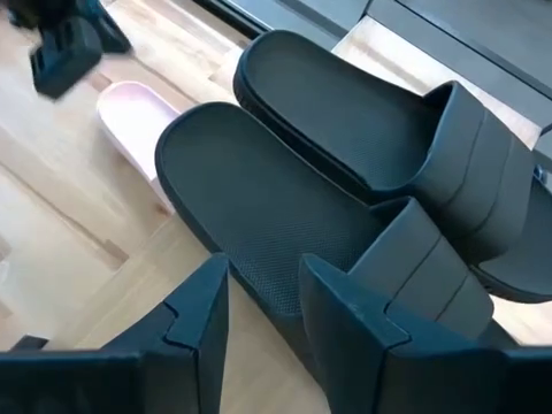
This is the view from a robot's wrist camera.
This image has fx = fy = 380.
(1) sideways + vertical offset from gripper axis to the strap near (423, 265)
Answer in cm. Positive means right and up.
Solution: (8.9, -4.4)
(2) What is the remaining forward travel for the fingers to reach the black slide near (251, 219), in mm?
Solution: 129
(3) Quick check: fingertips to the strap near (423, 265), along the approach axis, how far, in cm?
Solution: 8.0
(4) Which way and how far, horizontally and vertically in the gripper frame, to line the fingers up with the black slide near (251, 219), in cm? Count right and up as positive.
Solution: (-0.2, -3.8)
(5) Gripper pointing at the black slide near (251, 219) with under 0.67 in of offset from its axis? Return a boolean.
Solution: False
